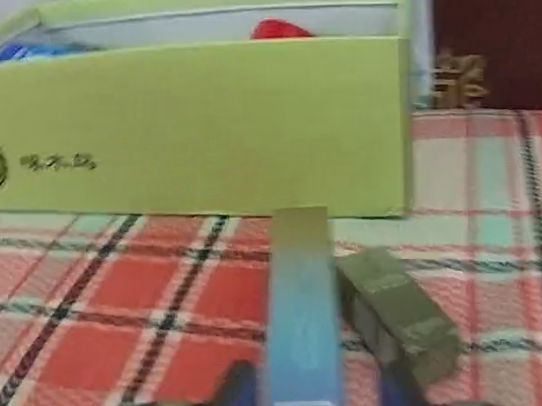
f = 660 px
| the small olive box at pixel 394,316 depth (from camera) (centimeters) | 22.4 |
| the small olive box at pixel 394,316 width across (centimeters) | 2.9 |
| the green box at pixel 280,123 to the small olive box at pixel 394,316 dist (centimeters) | 11.0 |
